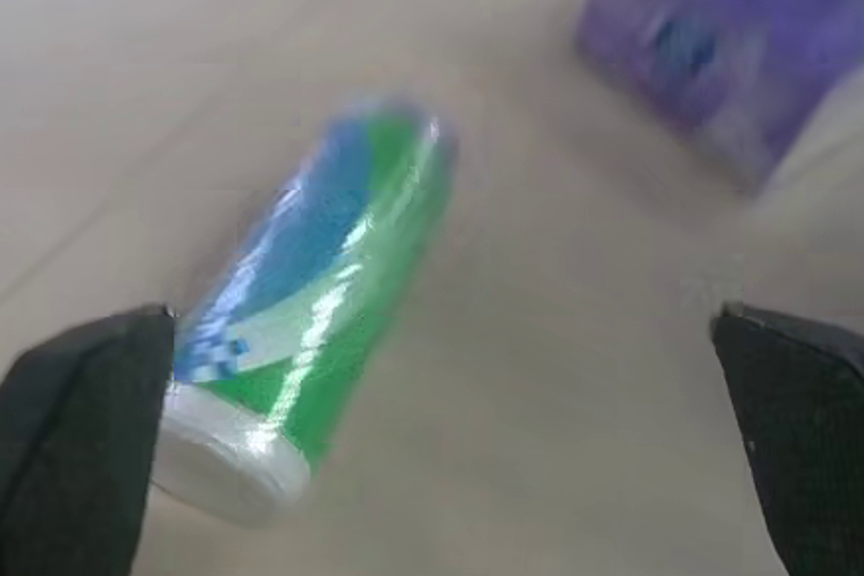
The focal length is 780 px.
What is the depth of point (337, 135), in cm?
25.4
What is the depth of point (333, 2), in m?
0.344
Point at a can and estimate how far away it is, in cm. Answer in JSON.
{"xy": [317, 303], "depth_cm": 21.2}
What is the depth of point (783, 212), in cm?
27.7
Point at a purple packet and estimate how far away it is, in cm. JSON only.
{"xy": [740, 20], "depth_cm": 27.4}
